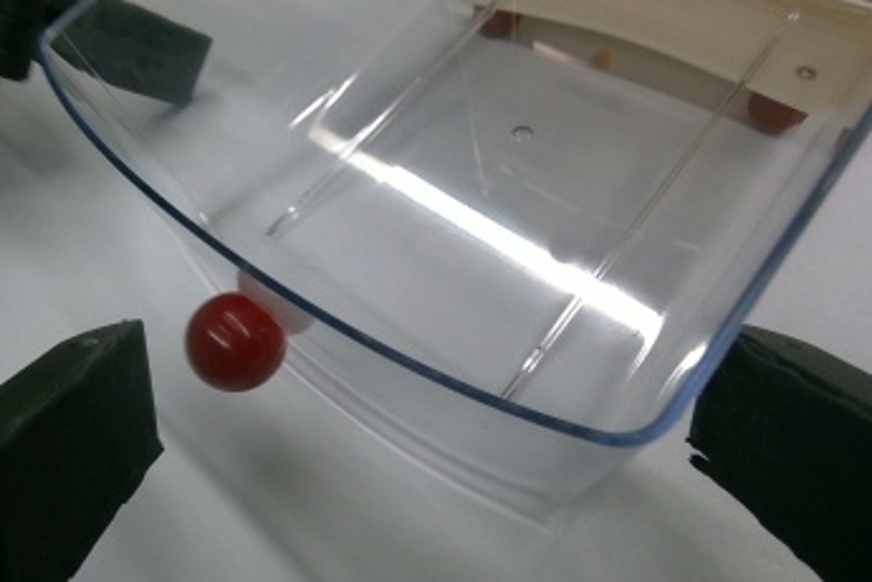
4 cm of clearance, enough for the small red knob @ 236,342? (yes/no)
Answer: yes
